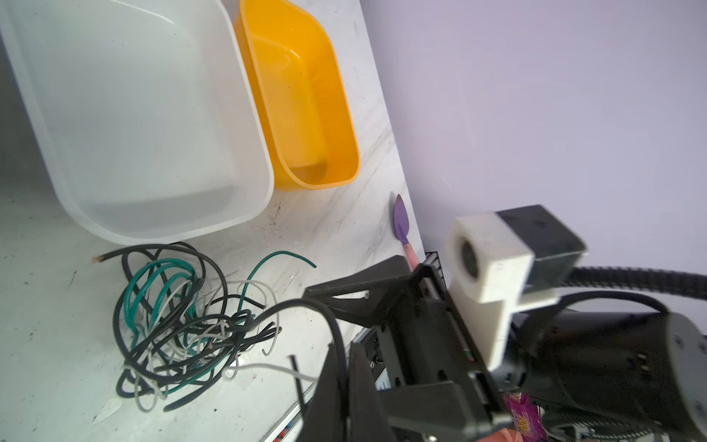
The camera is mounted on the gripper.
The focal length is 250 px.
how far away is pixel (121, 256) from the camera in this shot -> I'd estimate 8.8 in.
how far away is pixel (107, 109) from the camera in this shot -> I'd estimate 9.0 in.
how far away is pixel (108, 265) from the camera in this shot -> I'd estimate 8.5 in.
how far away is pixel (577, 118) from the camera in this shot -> I'd estimate 19.2 in.
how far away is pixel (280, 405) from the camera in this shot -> I'd estimate 12.3 in.
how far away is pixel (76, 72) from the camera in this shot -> I'd estimate 8.5 in.
